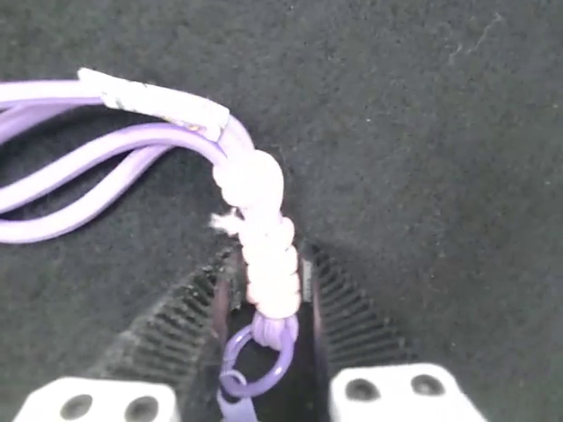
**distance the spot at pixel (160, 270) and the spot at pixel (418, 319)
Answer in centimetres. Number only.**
9.0

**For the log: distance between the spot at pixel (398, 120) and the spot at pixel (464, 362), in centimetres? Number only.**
9.1

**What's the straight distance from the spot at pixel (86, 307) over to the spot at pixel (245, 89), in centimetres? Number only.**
8.3

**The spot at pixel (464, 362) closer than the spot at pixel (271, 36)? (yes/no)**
no

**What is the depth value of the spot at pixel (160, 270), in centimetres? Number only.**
12.5

